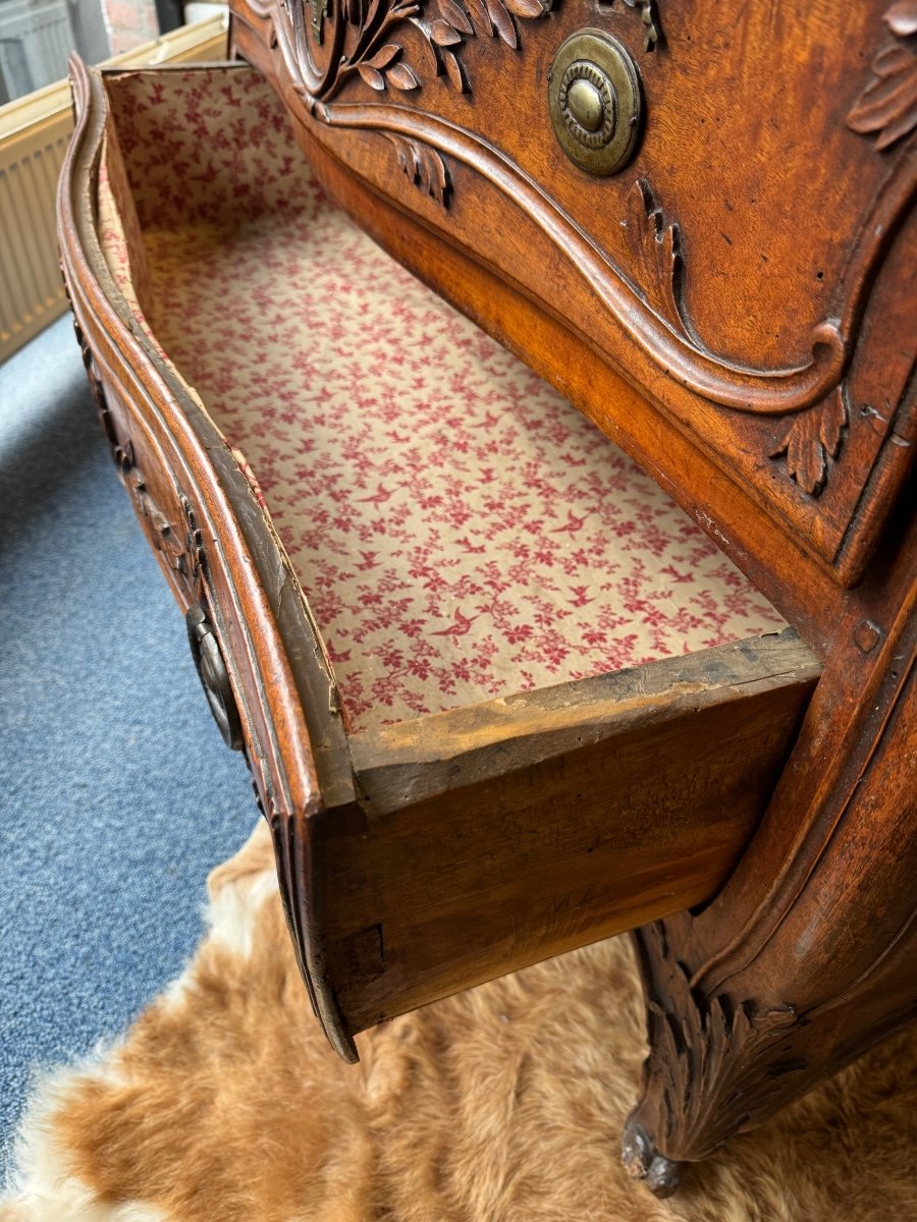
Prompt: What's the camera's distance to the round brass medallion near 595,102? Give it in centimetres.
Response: About 66.0 centimetres from the camera.

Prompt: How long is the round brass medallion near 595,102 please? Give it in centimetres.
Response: Maybe 6.5 centimetres.

